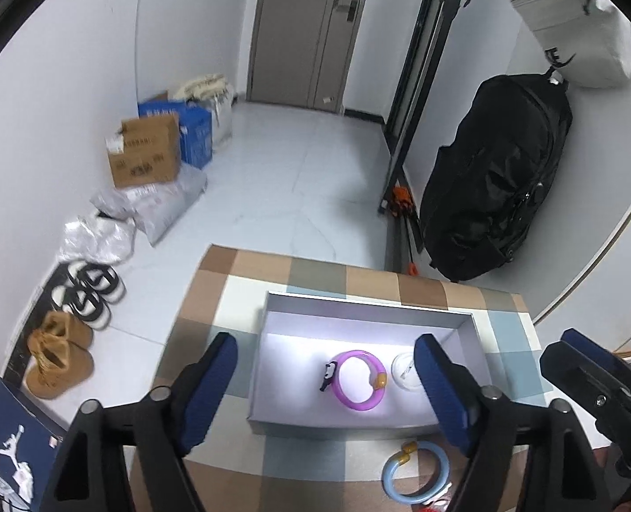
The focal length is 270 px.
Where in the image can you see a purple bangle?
(359,381)

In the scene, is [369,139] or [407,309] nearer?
[407,309]

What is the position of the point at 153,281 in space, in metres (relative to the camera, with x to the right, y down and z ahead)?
(-0.498, 0.073, 0.732)

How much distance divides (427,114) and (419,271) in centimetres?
72.2

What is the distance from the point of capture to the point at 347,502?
0.140 m

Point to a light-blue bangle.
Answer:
[416, 471]

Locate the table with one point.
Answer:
(219, 272)

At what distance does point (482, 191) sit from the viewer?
39.7 centimetres

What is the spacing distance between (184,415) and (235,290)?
0.209 m

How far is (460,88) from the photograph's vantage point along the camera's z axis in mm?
750

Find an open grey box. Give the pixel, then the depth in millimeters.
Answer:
(281, 325), 227 millimeters

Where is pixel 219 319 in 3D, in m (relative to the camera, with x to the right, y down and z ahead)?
(-0.090, 0.058, 0.238)

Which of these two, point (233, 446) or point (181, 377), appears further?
point (233, 446)

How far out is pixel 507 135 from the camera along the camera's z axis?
336mm

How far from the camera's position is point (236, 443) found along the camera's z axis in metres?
0.164

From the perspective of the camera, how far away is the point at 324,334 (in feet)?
0.766

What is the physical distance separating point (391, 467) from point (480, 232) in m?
0.425

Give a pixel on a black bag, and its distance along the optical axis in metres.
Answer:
(498, 179), 0.366 metres

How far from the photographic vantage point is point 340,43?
168.8 centimetres

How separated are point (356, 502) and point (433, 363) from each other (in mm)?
156

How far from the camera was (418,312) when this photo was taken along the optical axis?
20.9cm

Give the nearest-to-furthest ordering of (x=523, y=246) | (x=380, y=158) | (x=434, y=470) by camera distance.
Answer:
(x=434, y=470), (x=523, y=246), (x=380, y=158)
